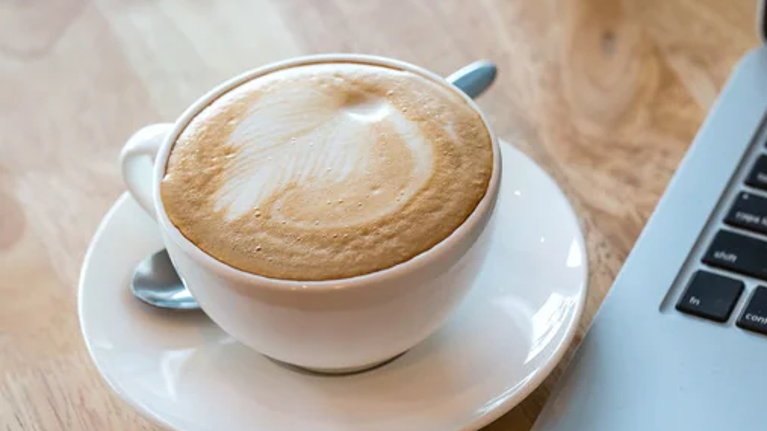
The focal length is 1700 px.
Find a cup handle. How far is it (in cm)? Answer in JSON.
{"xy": [142, 164], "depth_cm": 51.3}
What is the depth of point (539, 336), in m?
0.500
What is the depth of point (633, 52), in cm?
64.7
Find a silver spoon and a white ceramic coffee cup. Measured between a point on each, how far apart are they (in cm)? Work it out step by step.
Silver spoon: pixel (162, 269), depth: about 52.4 cm
White ceramic coffee cup: pixel (316, 306), depth: about 45.5 cm
Gap across the image: about 5.4 cm
Depth gap = 52.4 - 45.5 = 6.9 cm
Straight-line distance = sqrt(gap across the image^2 + depth gap^2) = sqrt(5.4^2 + 6.9^2) = 8.8 cm
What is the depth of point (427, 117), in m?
0.492
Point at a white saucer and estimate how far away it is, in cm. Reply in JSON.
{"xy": [360, 403], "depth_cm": 48.8}
